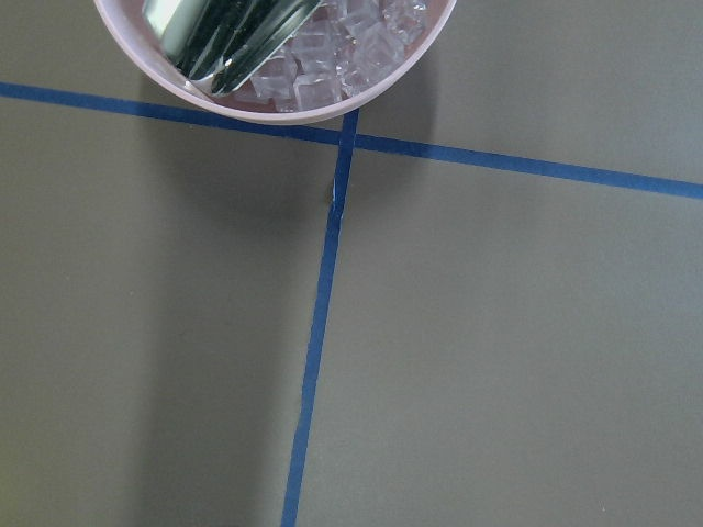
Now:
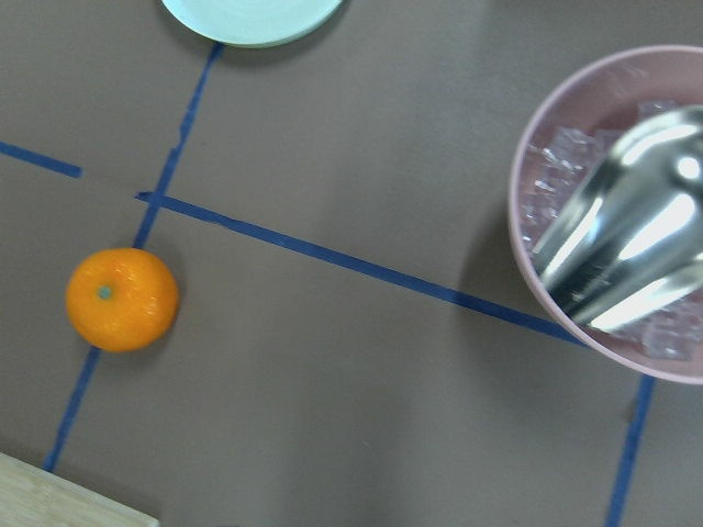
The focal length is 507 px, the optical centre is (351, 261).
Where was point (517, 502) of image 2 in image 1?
[232, 307]
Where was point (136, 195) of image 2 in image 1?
out of view
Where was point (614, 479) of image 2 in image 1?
[324, 266]
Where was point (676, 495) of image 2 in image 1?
[386, 271]
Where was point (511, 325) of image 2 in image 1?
[201, 128]
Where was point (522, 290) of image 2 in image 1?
hidden
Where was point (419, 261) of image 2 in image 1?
[92, 76]
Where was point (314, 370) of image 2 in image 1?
[1, 214]
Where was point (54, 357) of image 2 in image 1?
out of view
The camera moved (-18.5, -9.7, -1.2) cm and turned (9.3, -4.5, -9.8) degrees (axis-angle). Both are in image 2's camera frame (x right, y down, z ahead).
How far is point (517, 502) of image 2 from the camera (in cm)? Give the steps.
Same point in image 1: (232, 307)
Lens distortion: small
With the camera's turn undone = (232, 307) rotated by (-9.3, 4.5, 9.8) degrees = (258, 372)
Disparity in x = 258 - 517 = -259 px
Pixels from centre = 258 - 351 = -93 px
Depth = (focal length · move right - pixels from centre · move ahead) / disparity = (507 · (-18.5) - (-93) · (-1.2)) / (-259) = (-9379.5 - 111.6) / (-259) = -9491.1 / (-259) = 36.6 cm
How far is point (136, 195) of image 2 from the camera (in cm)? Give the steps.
Same point in image 1: out of view, so can't triangulate
Estimated depth ≈ 42.3 cm
